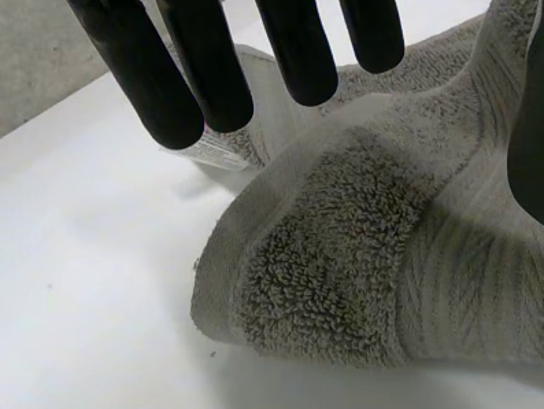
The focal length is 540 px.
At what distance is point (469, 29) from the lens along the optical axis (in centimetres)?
27.7

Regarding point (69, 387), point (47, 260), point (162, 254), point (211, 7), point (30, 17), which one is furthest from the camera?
point (30, 17)

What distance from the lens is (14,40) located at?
0.599 metres

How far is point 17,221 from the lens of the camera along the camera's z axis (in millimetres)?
424

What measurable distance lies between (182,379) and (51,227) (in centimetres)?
20.4

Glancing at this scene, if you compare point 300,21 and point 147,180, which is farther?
point 147,180

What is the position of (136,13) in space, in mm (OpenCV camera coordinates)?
(-31, -45, 127)

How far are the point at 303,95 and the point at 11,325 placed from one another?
9.43 inches

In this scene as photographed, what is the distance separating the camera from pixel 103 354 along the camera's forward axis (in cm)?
26.3

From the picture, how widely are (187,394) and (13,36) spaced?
0.514 metres

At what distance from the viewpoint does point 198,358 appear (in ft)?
0.765

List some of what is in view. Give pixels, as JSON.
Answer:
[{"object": "towel", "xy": [352, 243]}]

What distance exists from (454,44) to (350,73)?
0.059 metres

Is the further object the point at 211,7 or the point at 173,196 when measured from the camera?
the point at 173,196

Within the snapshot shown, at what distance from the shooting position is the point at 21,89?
2.035 feet

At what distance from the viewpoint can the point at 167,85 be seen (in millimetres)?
132

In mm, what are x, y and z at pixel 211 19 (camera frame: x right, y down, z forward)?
(-16, -49, 141)

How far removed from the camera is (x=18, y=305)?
1.083ft
